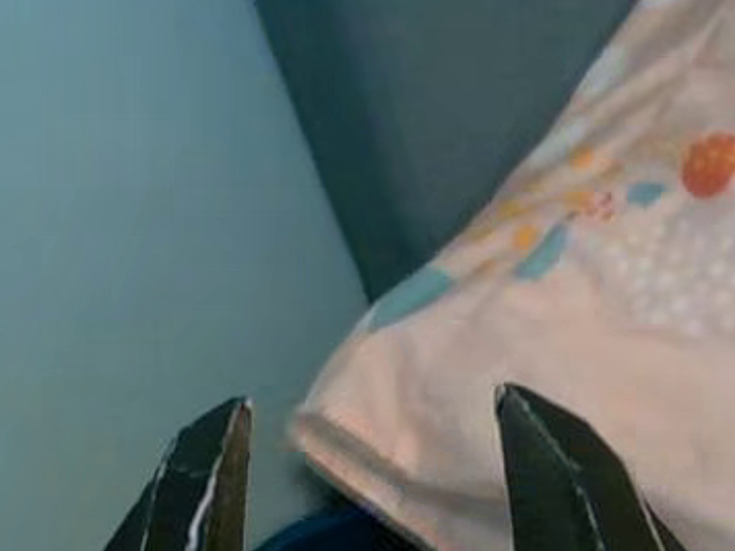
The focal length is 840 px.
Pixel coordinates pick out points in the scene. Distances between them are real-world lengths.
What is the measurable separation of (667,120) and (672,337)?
129 mm

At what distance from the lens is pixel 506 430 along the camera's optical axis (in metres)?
0.117

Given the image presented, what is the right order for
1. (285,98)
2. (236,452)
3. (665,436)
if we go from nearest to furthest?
1. (236,452)
2. (665,436)
3. (285,98)

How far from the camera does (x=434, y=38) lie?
17.00 inches

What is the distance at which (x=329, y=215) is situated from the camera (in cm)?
56.2

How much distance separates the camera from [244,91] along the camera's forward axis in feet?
1.557

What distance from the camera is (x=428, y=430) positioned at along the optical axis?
382mm

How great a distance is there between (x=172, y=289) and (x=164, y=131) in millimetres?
100

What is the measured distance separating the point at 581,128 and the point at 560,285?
0.415 ft

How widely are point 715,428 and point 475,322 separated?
10.7 cm

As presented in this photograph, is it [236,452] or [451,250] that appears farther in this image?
[451,250]

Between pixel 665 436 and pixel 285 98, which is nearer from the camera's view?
pixel 665 436

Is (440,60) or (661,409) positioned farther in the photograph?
(440,60)

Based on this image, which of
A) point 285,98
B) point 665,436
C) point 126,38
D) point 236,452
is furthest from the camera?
point 285,98

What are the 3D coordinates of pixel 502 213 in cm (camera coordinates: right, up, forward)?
(7.0, 3.2, 44.5)

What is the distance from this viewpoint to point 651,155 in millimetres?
423

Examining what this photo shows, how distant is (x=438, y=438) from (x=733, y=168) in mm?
180

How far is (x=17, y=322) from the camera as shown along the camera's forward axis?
439mm

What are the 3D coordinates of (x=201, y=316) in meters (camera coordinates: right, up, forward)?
(-0.104, -0.026, 0.523)

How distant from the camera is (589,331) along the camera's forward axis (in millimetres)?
372

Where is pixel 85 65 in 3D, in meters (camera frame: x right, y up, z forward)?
(-0.137, 0.102, 0.405)

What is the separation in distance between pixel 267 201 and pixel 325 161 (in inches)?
1.69

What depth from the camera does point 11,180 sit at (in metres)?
0.403
